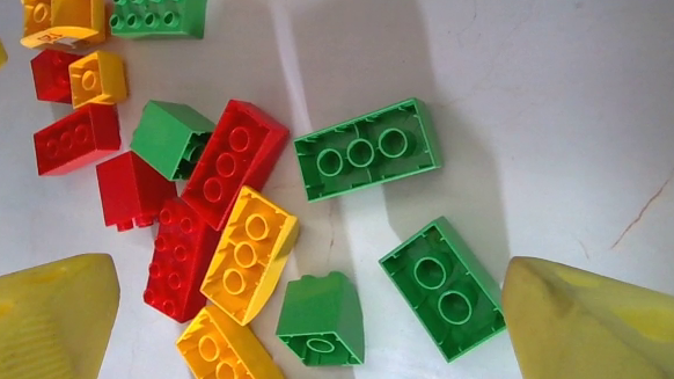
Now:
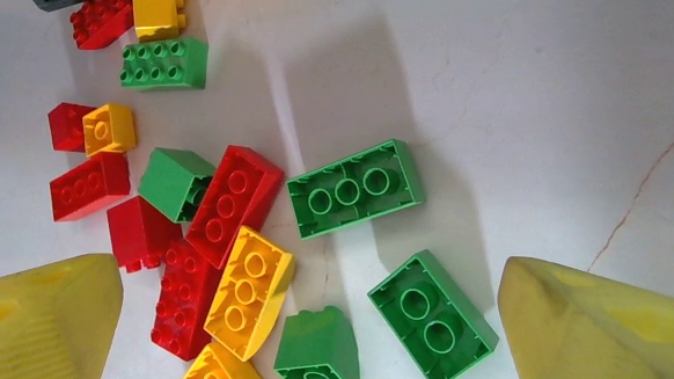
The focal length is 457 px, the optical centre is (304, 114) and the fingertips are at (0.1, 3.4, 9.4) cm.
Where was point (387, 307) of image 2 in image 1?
[399, 275]
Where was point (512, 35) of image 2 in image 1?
out of view
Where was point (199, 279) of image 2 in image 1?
[196, 240]
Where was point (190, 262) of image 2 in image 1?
[186, 222]
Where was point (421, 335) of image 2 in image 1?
[434, 305]
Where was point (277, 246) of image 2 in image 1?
[281, 208]
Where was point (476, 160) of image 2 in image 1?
[501, 124]
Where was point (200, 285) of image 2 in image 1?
[197, 246]
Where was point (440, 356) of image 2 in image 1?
[453, 327]
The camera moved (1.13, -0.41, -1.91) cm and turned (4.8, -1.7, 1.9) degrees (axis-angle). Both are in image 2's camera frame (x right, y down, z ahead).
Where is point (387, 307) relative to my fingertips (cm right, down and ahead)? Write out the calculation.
In image 1: (399, 275)
Lens distortion: small
Corrected for the turn = (399, 275) rotated by (-4.8, 1.7, -1.9) degrees = (423, 317)
Disparity in x = 423 - 387 = 36 px
Pixels from centre = 423 - 304 = 119 px
Depth = (focal length * move right - pixels from centre * move ahead) / disparity = (457 * 1.13 - 119 * (-1.91)) / 36 = (516.41 - (-227.29)) / 36 = 743.7 / 36 = 20.7 cm
Right of the camera = (x - centre x) * depth / focal length = (387 - 304) * 20.7 / 457 = 3.8 cm
Down from the camera = (y - centre y) * depth / focal length = (307 - 114) * 20.7 / 457 = 8.7 cm
Offset = (right, down, depth) - fingertips = (3.8, 8.7, 20.7) - (0.1, 3.4, 9.4) = (3.7, 5.3, 11.3) cm
Between the fingers? no
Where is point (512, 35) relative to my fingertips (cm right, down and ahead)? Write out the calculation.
In image 1: out of view, so can't triangulate
Depth ~ 21.5 cm
Right of the camera = (x - centre x) * depth / focal length = (512 - 304) * 21.5 / 457 = 9.8 cm
Down from the camera = (y - centre y) * depth / focal length = (35 - 114) * 21.5 / 457 = -3.7 cm
Offset = (right, down, depth) - fingertips = (9.8, -3.7, 21.5) - (0.1, 3.4, 9.4) = (9.7, -7.1, 12.1) cm
Between the fingers? no
